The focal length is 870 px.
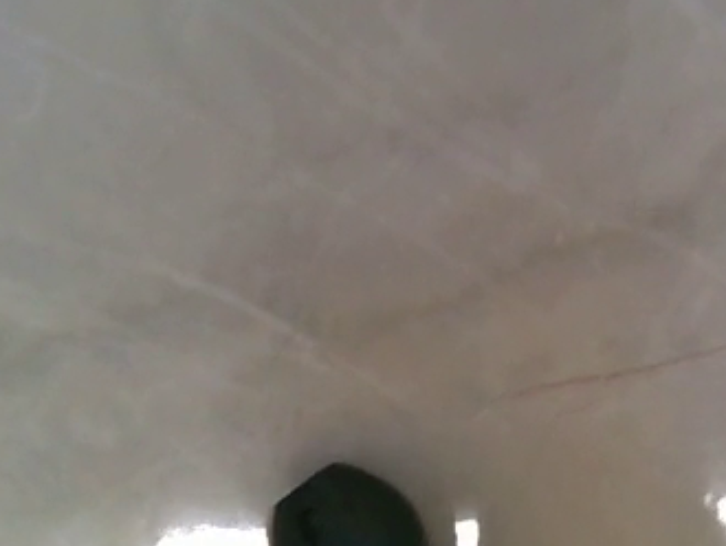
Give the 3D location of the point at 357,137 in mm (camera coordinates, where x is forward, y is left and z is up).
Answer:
(77, 0, 12)

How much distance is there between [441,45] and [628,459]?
0.144ft

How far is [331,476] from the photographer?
86 mm

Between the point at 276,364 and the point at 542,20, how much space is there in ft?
0.130

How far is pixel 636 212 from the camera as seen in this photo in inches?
3.01

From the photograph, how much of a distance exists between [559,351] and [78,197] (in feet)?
0.152

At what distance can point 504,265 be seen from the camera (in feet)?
0.260

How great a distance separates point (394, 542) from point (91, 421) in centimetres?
3.3

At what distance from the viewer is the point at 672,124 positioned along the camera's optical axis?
0.243 feet

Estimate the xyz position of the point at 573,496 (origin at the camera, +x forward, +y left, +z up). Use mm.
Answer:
(86, -22, -23)

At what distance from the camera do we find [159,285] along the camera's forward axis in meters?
0.083

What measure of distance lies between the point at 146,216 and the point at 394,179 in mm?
23

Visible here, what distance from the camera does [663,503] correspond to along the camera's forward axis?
0.280 ft

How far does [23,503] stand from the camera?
0.092 meters

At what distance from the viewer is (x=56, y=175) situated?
0.265 ft

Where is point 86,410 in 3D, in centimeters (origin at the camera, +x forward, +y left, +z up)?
(8.8, 2.7, -1.4)

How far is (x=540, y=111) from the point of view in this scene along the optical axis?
0.075 metres
